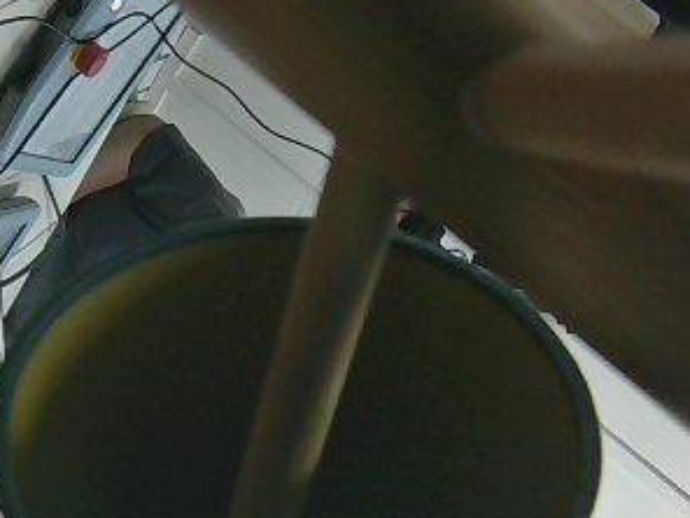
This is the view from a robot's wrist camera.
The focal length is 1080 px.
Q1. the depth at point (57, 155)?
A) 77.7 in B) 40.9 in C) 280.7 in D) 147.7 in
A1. B) 40.9 in

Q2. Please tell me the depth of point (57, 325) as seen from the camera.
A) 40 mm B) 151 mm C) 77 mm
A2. B) 151 mm

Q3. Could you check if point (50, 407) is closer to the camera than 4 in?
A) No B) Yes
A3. A) No

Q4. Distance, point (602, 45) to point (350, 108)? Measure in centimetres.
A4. 2.9 cm

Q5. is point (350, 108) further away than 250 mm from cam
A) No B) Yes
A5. A) No

